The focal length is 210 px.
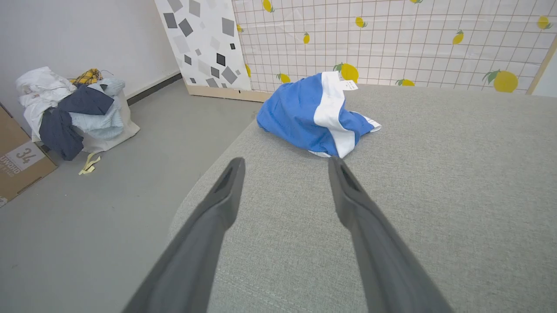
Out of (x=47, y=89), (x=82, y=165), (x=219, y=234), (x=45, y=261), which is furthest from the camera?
(x=82, y=165)

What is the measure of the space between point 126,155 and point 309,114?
116.1 cm

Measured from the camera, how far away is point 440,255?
0.205 meters

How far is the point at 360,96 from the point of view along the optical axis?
45.6 cm

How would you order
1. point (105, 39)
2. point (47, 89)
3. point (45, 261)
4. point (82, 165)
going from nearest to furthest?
point (45, 261)
point (47, 89)
point (82, 165)
point (105, 39)

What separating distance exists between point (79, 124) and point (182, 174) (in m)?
0.575

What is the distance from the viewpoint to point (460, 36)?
0.749 metres

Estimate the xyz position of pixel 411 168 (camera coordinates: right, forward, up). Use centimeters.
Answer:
(18.1, 28.2, -2.7)

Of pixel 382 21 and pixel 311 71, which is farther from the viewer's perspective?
pixel 311 71

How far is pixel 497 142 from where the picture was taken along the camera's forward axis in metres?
0.291

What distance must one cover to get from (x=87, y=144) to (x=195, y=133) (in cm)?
56.6

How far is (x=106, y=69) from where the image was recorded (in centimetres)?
141.0

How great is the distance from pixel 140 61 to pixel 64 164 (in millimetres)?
906

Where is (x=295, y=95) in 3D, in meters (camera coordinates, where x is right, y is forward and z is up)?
(0.032, 0.365, 0.092)

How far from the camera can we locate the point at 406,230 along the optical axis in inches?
8.95

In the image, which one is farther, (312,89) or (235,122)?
(235,122)

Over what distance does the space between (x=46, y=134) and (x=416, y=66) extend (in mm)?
1712

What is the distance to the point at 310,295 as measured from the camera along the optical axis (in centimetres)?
20.7

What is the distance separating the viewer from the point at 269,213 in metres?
0.275

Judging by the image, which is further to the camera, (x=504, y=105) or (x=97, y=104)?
(x=97, y=104)

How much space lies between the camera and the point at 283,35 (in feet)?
3.340

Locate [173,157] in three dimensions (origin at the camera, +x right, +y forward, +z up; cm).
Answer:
(-50.8, 103.0, -4.5)

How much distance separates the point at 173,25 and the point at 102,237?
1.170m
